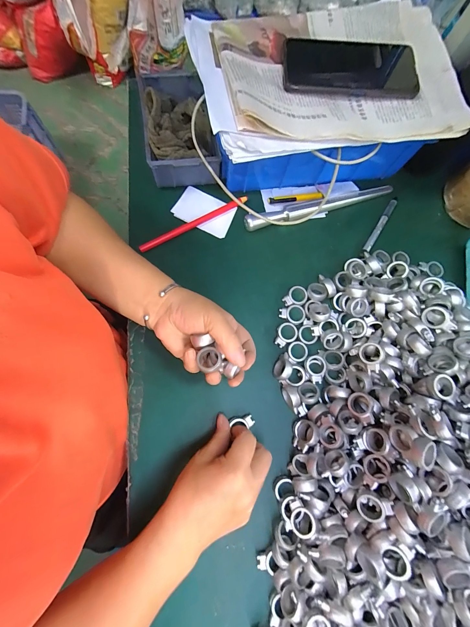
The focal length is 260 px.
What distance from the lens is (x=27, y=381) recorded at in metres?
0.165

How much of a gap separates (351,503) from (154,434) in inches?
9.13

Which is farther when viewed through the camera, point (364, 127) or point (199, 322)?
point (364, 127)

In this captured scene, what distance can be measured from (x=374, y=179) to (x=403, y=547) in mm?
462

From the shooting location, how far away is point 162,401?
1.028ft

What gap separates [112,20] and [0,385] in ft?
6.214

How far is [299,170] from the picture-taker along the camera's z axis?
0.364 meters

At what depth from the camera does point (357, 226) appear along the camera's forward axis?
0.386 meters

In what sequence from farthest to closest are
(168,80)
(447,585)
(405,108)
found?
(168,80) → (405,108) → (447,585)

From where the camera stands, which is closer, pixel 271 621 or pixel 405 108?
pixel 271 621

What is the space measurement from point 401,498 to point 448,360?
152 mm

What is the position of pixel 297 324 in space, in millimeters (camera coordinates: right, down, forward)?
(83, 15, 343)

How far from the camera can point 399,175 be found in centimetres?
40.6

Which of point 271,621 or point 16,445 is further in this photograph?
point 271,621

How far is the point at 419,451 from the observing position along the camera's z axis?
24.2cm

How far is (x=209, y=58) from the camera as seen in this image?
1.041 feet

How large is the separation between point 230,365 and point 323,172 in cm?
30.5

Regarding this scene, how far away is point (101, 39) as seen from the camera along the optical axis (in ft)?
4.324

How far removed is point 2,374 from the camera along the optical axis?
150mm

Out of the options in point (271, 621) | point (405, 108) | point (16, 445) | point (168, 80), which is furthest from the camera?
point (168, 80)

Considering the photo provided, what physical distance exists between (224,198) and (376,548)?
447 mm

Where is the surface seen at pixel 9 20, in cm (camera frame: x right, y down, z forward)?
(-126.9, -164.8, 145.6)

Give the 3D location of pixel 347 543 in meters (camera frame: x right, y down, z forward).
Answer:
(0.112, 0.231, 0.259)
